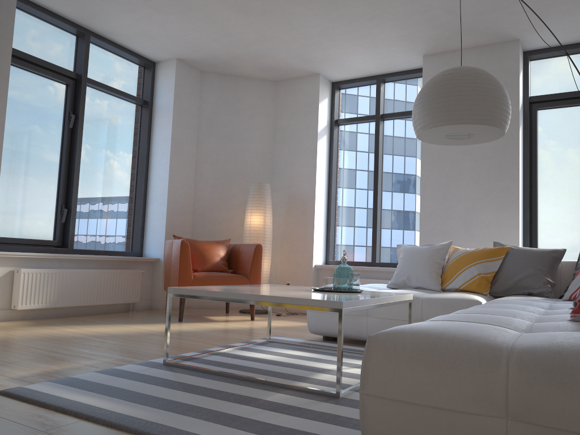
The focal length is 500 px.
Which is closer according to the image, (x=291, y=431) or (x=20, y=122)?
(x=291, y=431)

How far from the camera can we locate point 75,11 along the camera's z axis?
16.3ft

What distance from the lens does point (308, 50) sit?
5.67m

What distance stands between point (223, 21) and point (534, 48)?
3301mm

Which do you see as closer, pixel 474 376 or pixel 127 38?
pixel 474 376

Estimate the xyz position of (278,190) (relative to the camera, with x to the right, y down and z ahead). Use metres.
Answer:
(-0.15, -0.35, 6.48)

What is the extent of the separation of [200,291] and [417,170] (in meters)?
4.00

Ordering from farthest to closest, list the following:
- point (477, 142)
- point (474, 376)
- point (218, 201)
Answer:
point (218, 201) > point (477, 142) > point (474, 376)

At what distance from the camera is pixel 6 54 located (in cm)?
426

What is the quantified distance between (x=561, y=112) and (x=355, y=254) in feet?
9.10

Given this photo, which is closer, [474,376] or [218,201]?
[474,376]

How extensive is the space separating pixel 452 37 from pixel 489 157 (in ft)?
4.27

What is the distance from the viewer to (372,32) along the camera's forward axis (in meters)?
5.16

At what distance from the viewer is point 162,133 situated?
6022 mm

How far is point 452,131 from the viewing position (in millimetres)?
3112

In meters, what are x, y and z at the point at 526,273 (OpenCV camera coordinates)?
(1.81, 0.43, 3.84)

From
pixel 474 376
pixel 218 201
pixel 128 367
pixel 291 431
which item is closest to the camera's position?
pixel 474 376

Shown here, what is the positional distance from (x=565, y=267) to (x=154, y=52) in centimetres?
484

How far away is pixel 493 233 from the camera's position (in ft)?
16.8

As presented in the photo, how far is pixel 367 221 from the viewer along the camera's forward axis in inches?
248

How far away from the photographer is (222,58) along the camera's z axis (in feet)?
19.6

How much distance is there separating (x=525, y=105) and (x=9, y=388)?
5.30m

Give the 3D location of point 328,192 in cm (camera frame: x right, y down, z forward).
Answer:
(50, -32, 648)
